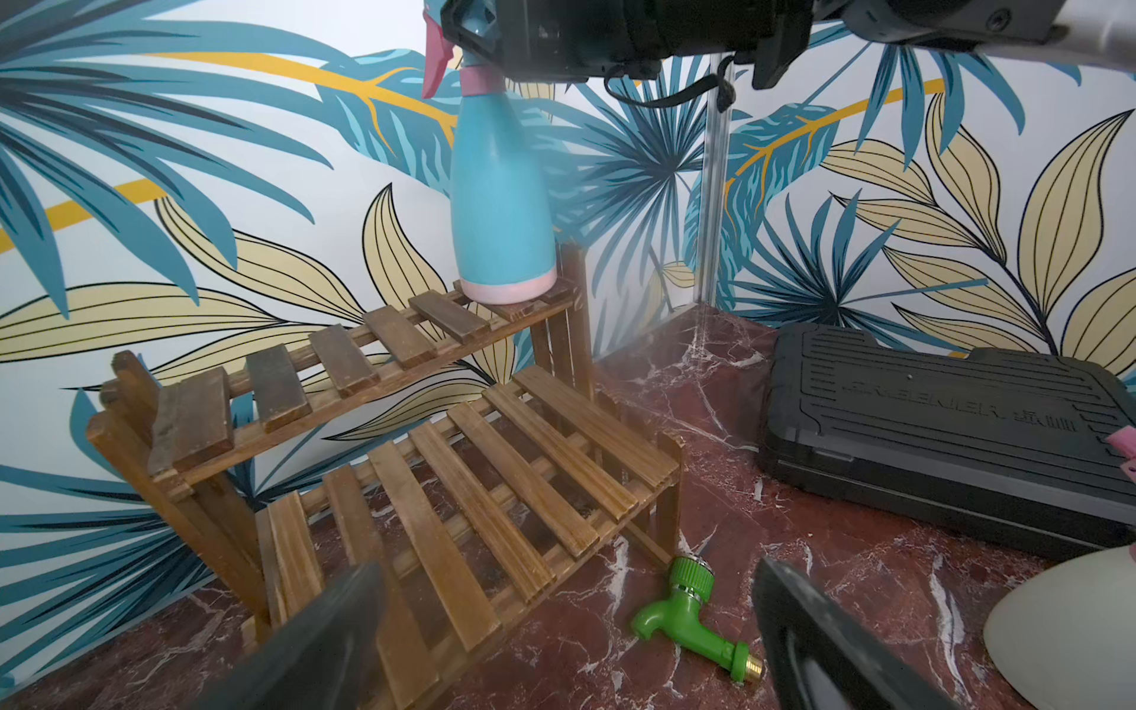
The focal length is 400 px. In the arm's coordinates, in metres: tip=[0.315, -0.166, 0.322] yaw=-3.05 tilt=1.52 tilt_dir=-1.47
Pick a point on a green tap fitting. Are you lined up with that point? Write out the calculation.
Green tap fitting: pixel (689, 615)
Spot straight below the gripper: below the image
Offset right in the image: about 0.087 m
Offset up in the image: about 0.143 m
Image right, in the arm's axes = (cos(yaw), sin(yaw)) = (cos(-3.05), sin(-3.05)) = (-0.996, -0.091)
Image up, in the arm's axes = (-sin(yaw), cos(yaw)) = (0.091, -0.996)
Move = offset right * image right + offset up * image up = 0.087 * (-0.996, -0.091) + 0.143 * (0.091, -0.996) = (-0.074, -0.150) m
Goal = tip + move = (0.315, -0.166) + (-0.074, -0.150) = (0.241, -0.316) m
Distance to move = sqrt((-0.074)^2 + (-0.150)^2) = 0.167 m
Lined up (within 0.02 m)? 0.167 >= 0.02, so no
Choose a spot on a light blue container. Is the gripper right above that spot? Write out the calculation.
Light blue container: pixel (500, 203)
Spot straight below the gripper: below the image
Offset right in the image: about -0.045 m
Offset up in the image: about 0.238 m
Image right, in the arm's axes = (cos(yaw), sin(yaw)) = (cos(-3.05), sin(-3.05)) = (-0.996, -0.091)
Image up, in the arm's axes = (-sin(yaw), cos(yaw)) = (0.091, -0.996)
Move = offset right * image right + offset up * image up = -0.045 * (-0.996, -0.091) + 0.238 * (0.091, -0.996) = (0.066, -0.233) m
Goal = tip + move = (0.315, -0.166) + (0.066, -0.233) = (0.381, -0.399) m
Distance to move = sqrt(0.066^2 + (-0.233)^2) = 0.242 m
Lined up (within 0.02 m)? 0.242 >= 0.02, so no
